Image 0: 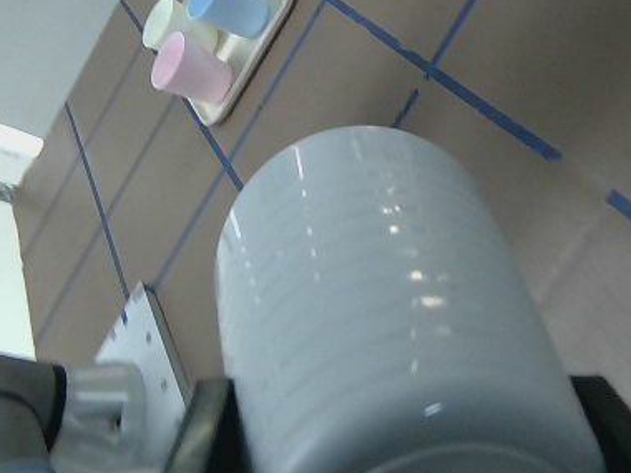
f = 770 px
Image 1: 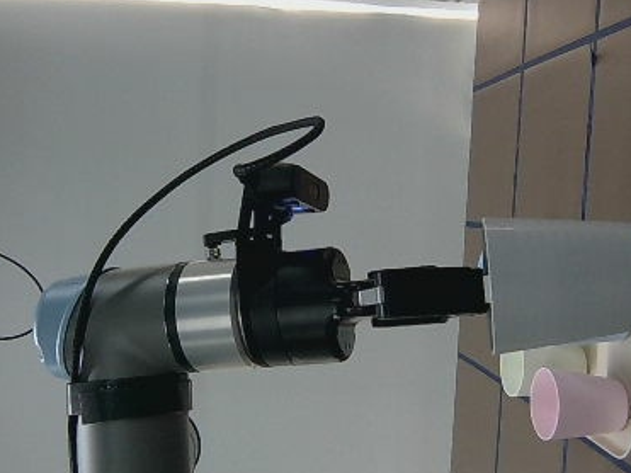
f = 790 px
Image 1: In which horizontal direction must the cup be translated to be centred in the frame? left
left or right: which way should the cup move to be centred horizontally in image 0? right
